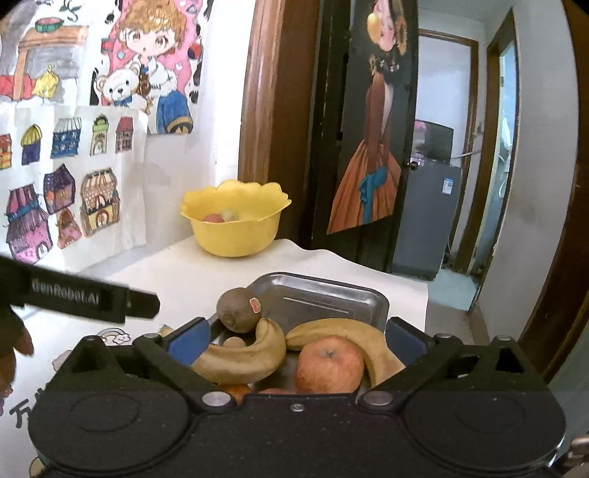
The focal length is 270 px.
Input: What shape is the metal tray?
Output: It is a rectangle with rounded corners.
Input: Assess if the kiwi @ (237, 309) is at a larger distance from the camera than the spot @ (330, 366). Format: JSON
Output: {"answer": true}
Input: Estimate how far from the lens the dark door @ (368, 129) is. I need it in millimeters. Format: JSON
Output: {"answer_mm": 913}
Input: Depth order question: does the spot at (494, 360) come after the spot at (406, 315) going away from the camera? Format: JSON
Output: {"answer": false}
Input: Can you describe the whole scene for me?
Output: A black gripper with blue pads is in front of a white table holding a metal tray of fruit, with a yellow scalloped bowl behind it. Colorful drawings of houses and a cartoon character with a teddy bear hang on the wall to the left. On the right, a doorway leads to another area with a grey fridge-like appliance.
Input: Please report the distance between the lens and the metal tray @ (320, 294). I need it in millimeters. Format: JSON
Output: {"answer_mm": 406}
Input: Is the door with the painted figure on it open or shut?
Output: It is standing open.
